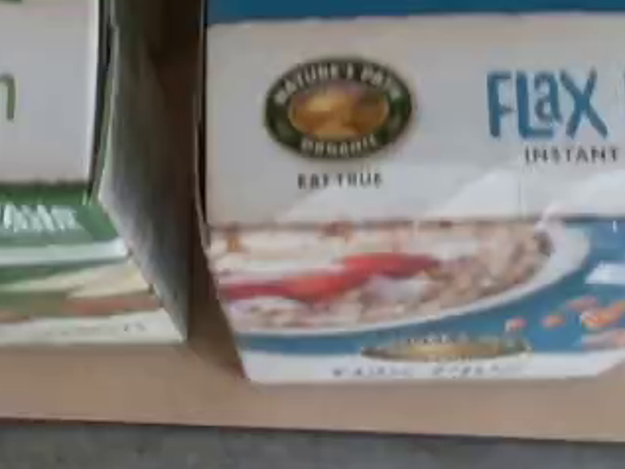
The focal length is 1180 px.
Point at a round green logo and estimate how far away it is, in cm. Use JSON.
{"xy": [336, 109], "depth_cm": 23.5}
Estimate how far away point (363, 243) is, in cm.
23.9
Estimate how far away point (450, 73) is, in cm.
23.5
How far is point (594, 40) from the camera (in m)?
0.236
